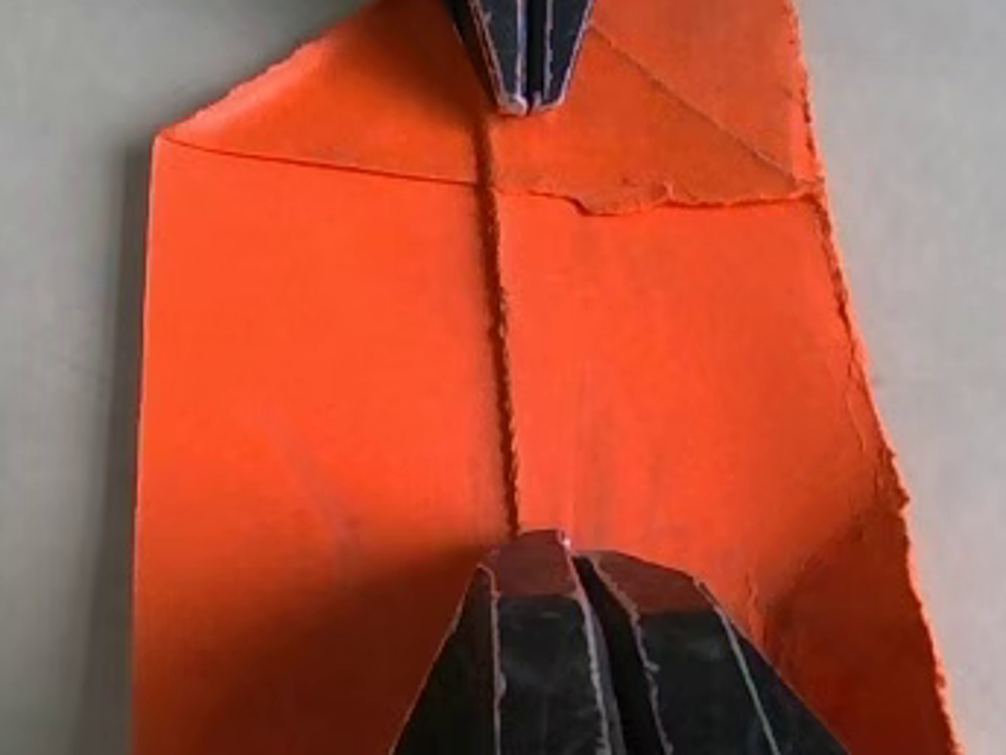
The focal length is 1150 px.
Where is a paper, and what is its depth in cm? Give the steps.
Location: (451, 326)
Endpoints: (143, 476), (847, 318)
Size in the image = √((847 - 143)² + (476 - 318)²) = 722 px
Actual size ≈ 7.4 cm
Depth = focal length · actual size / size in the image = 1150 · 7.4 / 722 = 11.8 cm
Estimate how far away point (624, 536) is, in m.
0.111
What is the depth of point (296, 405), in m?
0.111
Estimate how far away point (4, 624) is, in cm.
10.0
